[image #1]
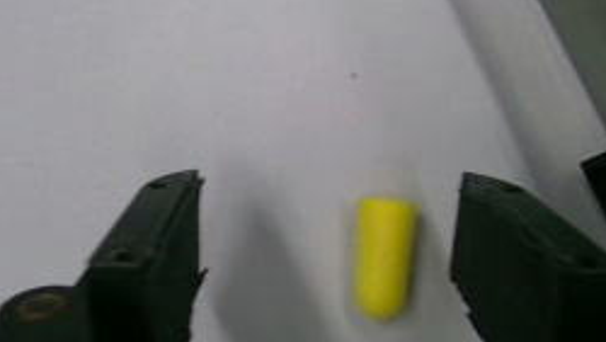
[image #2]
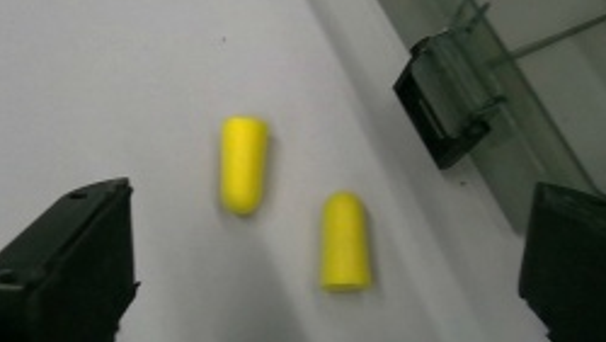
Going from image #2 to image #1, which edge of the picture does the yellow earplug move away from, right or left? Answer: left
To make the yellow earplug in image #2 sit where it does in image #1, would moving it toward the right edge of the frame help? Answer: yes
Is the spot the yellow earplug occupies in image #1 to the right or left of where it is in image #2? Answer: right
